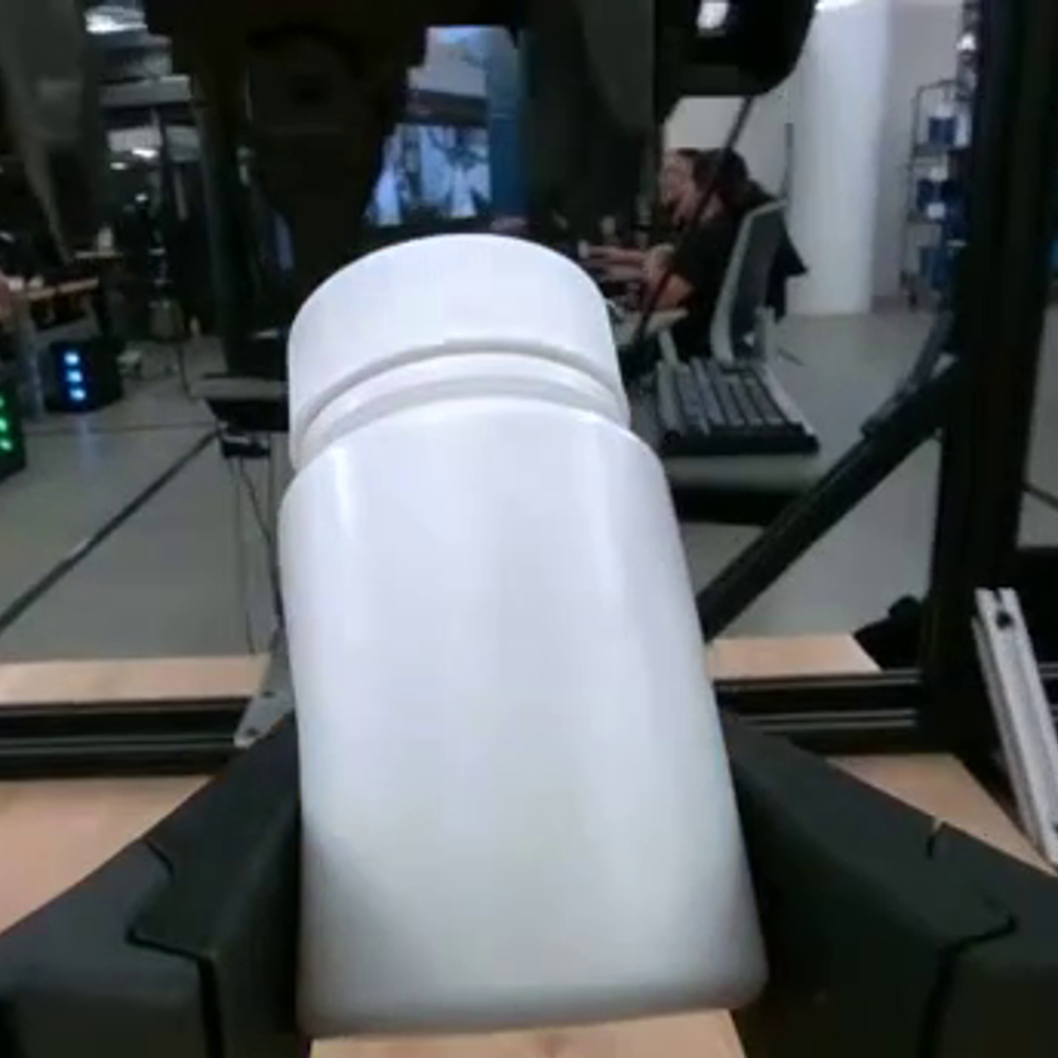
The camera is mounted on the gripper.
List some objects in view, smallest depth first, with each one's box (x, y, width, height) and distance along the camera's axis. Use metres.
1. black keyboard: [655, 360, 163, 95], 1.149 m
2. black computer tower: [40, 338, 83, 74], 5.608 m

